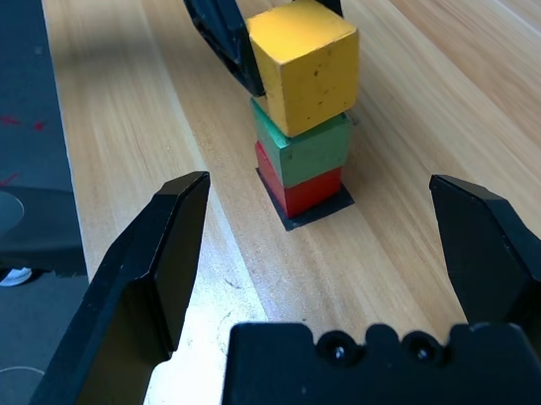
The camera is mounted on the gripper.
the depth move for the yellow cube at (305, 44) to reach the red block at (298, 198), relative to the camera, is farther
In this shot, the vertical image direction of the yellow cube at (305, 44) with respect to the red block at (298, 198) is up.
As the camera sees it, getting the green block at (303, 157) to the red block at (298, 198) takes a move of 0.2 cm left, 2.4 cm down and 3.3 cm forward.
